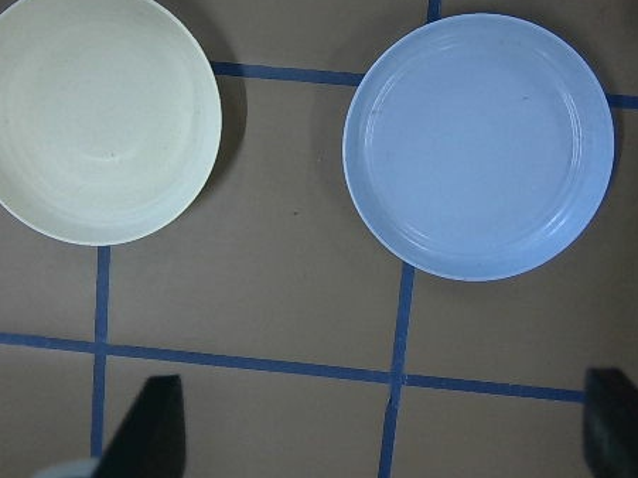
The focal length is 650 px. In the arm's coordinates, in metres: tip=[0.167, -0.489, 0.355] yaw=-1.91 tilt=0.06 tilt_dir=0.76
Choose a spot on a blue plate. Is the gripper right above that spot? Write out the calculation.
Blue plate: pixel (480, 129)
Where the gripper would land: (373, 194)
Gap right in the picture ~ 0.084 m
Gap up in the picture ~ 0.050 m
Picture right, in the arm's axes = (cos(yaw), sin(yaw)) = (cos(-1.91), sin(-1.91)) = (-0.333, -0.943)
Picture up, in the arm's axes = (-sin(yaw), cos(yaw)) = (0.943, -0.333)
Move = gap right * picture right + gap up * picture up = 0.084 * (-0.333, -0.943) + 0.050 * (0.943, -0.333) = (0.019, -0.096) m
Target = tip + move = (0.167, -0.489) + (0.019, -0.096) = (0.186, -0.585) m
Distance to move = sqrt(0.019**2 + (-0.096)**2) = 0.098 m
Lined up (within 0.02 m)? 0.098 >= 0.02, so no
